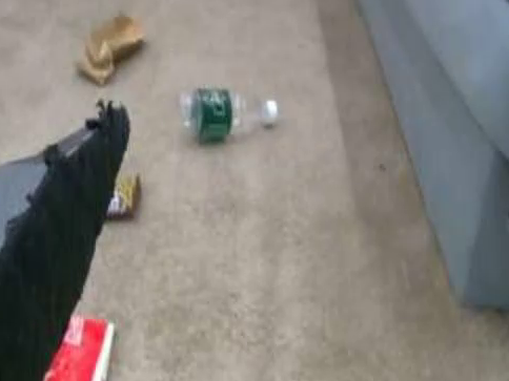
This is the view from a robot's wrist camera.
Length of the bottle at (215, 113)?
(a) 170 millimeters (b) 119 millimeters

a

